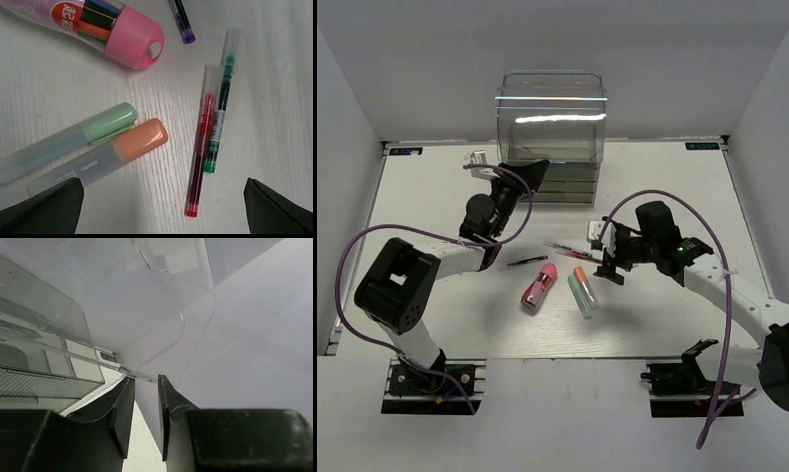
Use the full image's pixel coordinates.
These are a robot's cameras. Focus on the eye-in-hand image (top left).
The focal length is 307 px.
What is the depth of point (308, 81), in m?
0.318
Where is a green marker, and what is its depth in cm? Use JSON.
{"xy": [66, 143], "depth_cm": 24.4}
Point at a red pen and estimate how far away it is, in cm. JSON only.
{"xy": [199, 156], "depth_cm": 27.6}
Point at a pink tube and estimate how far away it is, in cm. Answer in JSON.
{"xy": [74, 11], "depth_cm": 22.4}
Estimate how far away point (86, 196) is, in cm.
25.6
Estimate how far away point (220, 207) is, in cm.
28.6
